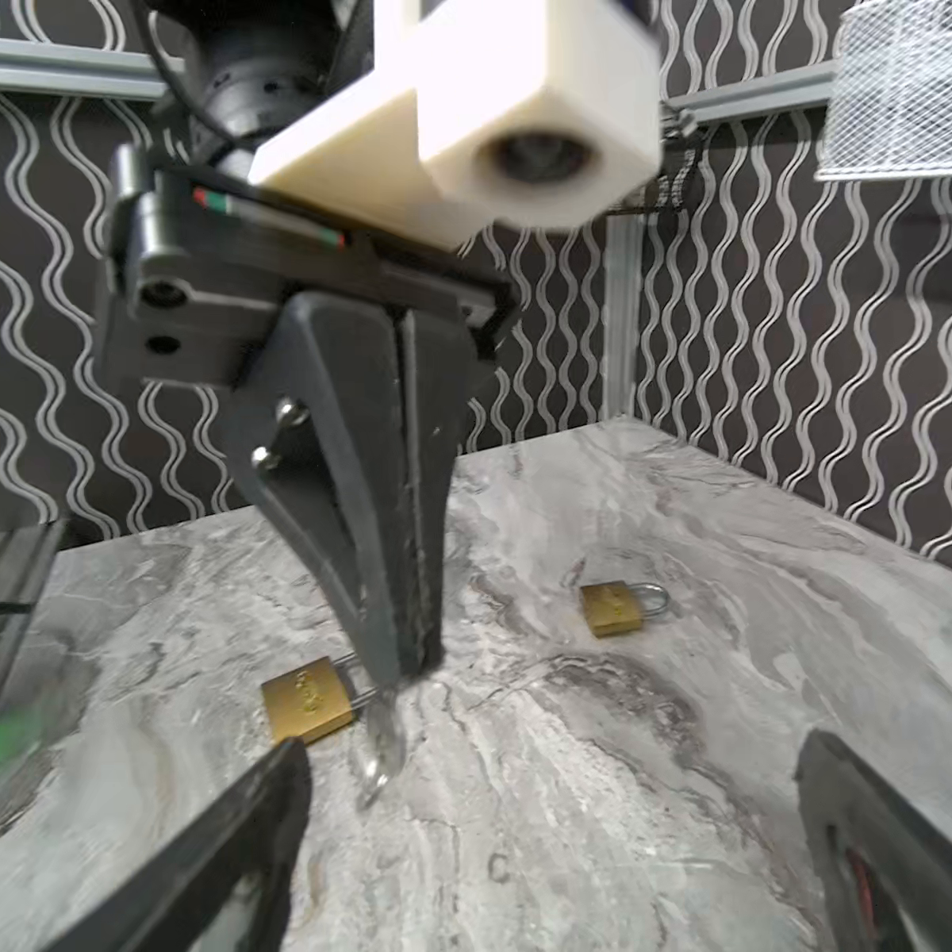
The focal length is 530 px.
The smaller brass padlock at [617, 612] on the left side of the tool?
No
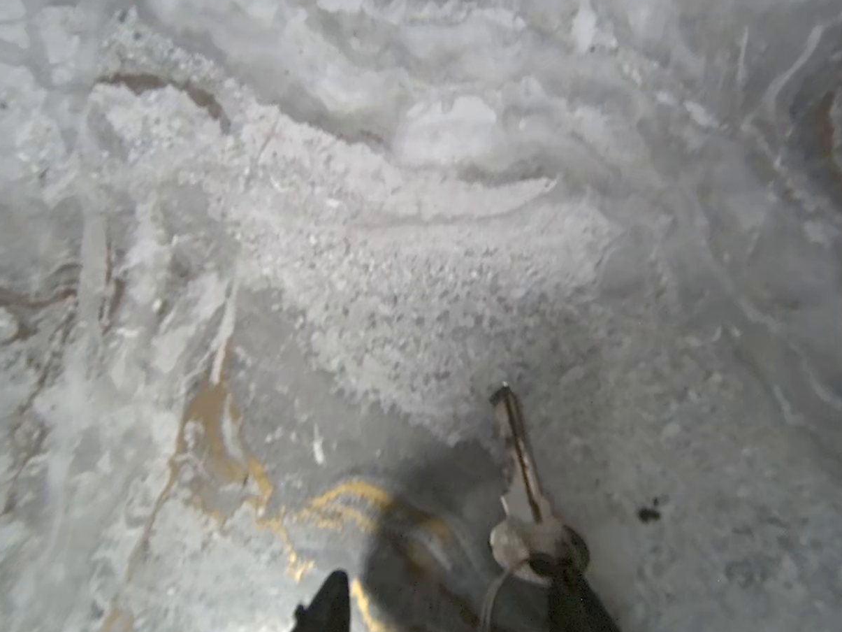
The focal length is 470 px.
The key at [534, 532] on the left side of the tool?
No
